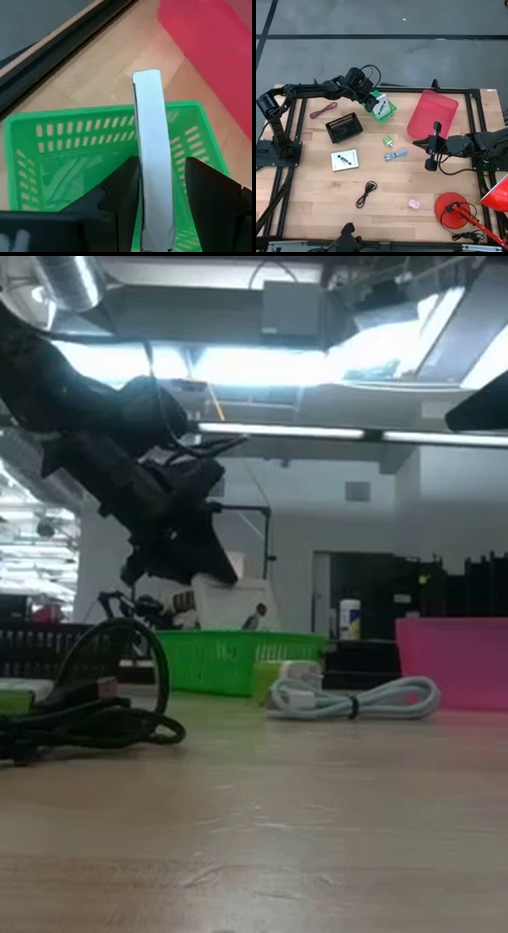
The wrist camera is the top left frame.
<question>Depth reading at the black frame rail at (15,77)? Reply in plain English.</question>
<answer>About 8 inches from the camera.</answer>
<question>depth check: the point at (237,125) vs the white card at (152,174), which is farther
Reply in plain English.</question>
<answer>The point at (237,125) is farther.</answer>
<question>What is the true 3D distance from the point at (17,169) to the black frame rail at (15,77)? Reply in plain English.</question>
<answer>The distance is about 4 inches.</answer>
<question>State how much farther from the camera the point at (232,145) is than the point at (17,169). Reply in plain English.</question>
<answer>The gap is 5 inches.</answer>
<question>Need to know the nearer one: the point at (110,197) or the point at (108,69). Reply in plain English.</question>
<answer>The point at (110,197) is closer to the camera.</answer>
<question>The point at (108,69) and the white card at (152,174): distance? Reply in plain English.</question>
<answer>The distance is about 7 inches.</answer>
